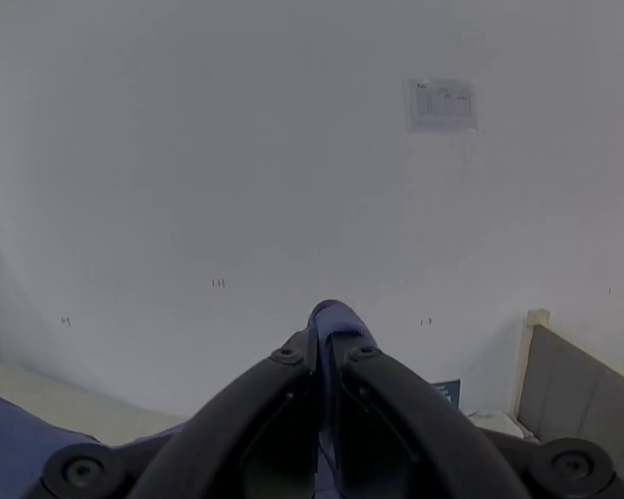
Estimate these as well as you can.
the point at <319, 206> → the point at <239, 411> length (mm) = 883
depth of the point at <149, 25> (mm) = 880
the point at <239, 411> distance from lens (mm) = 70
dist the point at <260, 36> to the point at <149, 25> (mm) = 411
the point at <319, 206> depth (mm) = 938
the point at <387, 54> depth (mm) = 861
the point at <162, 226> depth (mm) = 973
